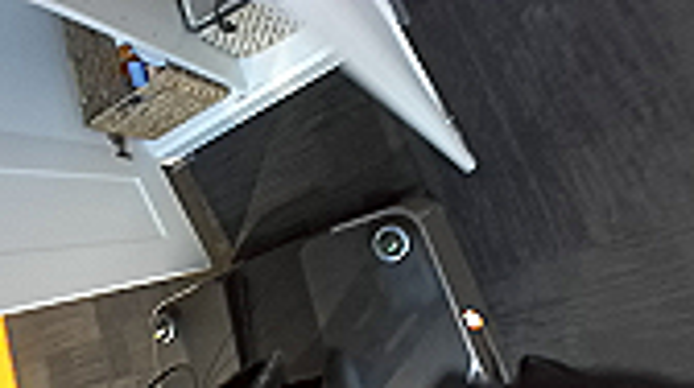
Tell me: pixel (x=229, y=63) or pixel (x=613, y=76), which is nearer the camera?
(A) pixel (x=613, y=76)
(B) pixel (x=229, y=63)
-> (A) pixel (x=613, y=76)
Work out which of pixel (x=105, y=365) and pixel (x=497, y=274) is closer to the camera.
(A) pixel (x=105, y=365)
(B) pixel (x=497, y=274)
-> (B) pixel (x=497, y=274)
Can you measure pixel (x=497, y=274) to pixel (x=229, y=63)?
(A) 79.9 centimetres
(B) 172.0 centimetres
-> (A) 79.9 centimetres
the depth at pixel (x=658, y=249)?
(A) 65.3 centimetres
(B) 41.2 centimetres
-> (A) 65.3 centimetres
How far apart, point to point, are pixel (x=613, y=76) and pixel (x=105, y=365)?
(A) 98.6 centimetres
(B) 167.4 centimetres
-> (B) 167.4 centimetres
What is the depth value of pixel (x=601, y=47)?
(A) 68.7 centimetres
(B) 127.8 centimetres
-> (A) 68.7 centimetres
